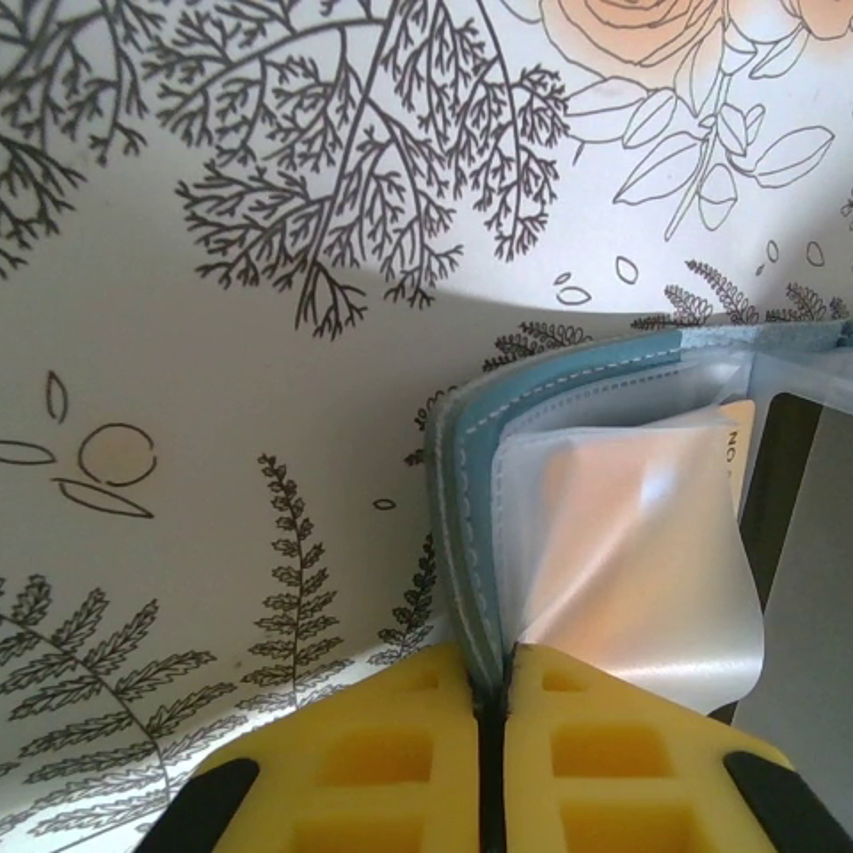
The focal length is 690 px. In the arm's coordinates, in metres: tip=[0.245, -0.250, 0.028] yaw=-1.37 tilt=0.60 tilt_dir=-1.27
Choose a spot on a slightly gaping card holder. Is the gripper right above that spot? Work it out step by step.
Slightly gaping card holder: pixel (852, 621)
Going straight down, the gripper lands at: (431, 621)
Error right in the picture ≈ 0.056 m
Error up in the picture ≈ -0.003 m
Picture right, in the arm's axes = (cos(yaw), sin(yaw)) = (cos(-1.37), sin(-1.37)) = (0.199, -0.980)
Picture up, in the arm's axes = (-sin(yaw), cos(yaw)) = (0.980, 0.199)
Move = error right · picture right + error up · picture up = 0.056 · (0.199, -0.980) + (-0.003) · (0.980, 0.199) = (0.008, -0.055) m
New position = tip + move = (0.245, -0.250) + (0.008, -0.055) = (0.253, -0.305) m
Length of the move = √(0.008² + (-0.055)²) = 0.056 m
Lined up (within 0.02 m)? 0.056 ≥ 0.02, so no
